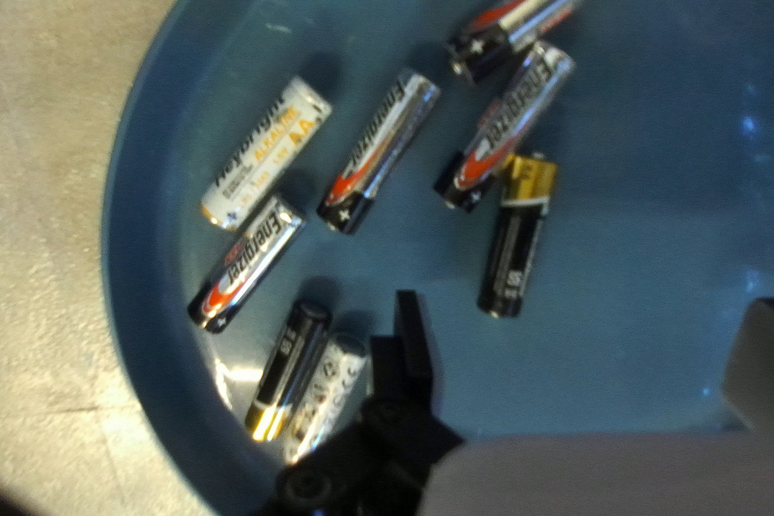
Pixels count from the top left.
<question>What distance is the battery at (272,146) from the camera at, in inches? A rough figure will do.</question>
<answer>6 inches</answer>
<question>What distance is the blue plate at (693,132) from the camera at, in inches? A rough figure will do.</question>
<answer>7 inches</answer>
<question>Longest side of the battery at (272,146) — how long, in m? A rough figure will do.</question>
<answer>0.05 metres</answer>
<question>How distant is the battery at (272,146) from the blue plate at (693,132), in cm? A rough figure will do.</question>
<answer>13 centimetres</answer>
